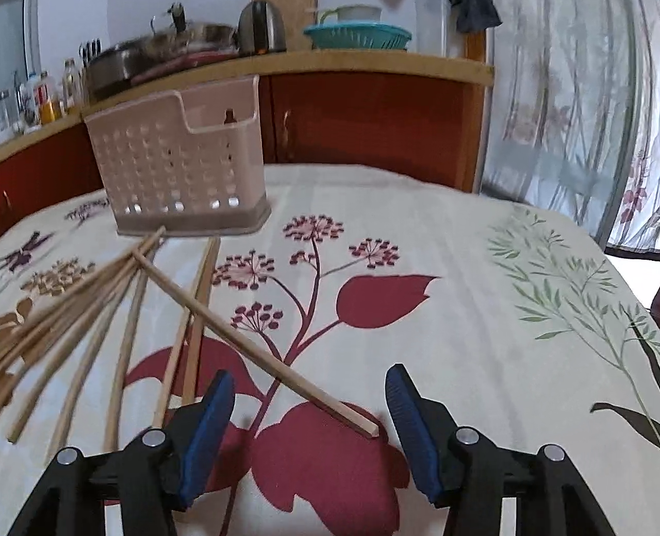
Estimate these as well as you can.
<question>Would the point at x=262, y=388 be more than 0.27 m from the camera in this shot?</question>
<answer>no</answer>
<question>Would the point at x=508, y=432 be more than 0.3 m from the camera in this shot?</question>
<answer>no</answer>
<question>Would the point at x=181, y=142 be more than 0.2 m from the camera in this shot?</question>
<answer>yes</answer>
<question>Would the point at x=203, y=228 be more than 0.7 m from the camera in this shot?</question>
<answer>no</answer>
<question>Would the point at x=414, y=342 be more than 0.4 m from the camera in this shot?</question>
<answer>no</answer>
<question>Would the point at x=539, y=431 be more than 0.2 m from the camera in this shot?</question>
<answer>no</answer>
